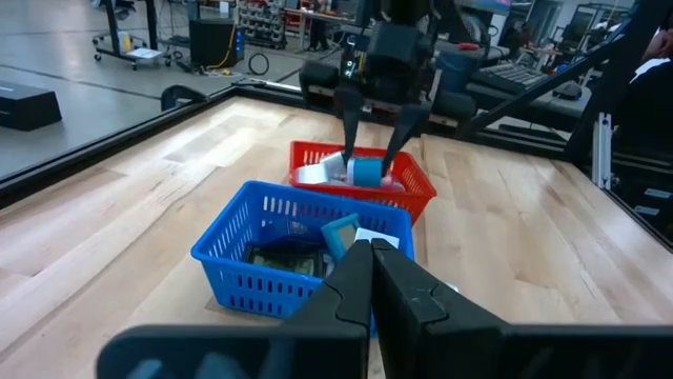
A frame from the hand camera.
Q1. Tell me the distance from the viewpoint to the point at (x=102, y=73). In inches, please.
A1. around 134.1 inches

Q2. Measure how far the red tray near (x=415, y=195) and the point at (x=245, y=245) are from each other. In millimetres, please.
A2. around 171 millimetres

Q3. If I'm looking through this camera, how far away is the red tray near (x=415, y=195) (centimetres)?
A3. around 34.4 centimetres

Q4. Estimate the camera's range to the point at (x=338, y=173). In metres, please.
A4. around 0.371 metres

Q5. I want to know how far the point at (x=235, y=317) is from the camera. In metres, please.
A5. around 0.252 metres

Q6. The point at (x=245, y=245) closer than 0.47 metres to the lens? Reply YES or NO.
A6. YES

